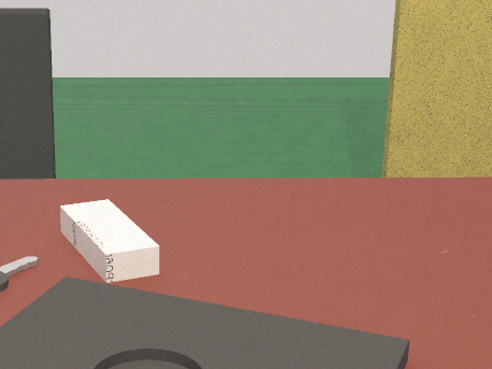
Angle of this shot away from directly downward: 71 degrees
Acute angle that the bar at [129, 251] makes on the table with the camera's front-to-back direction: 28 degrees
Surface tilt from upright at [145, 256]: 0 degrees
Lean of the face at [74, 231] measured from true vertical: 1 degree
